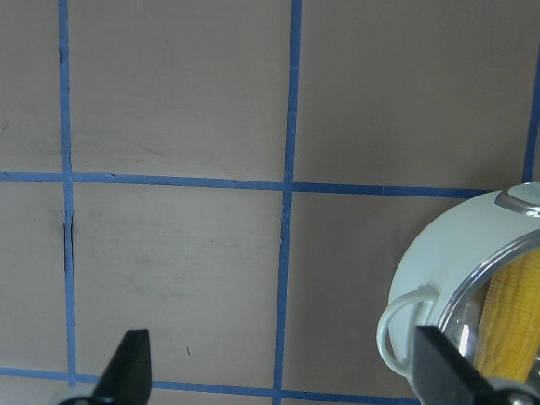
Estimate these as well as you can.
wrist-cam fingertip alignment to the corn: 8.3in right / 4.3in down
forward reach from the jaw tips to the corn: 7.7in
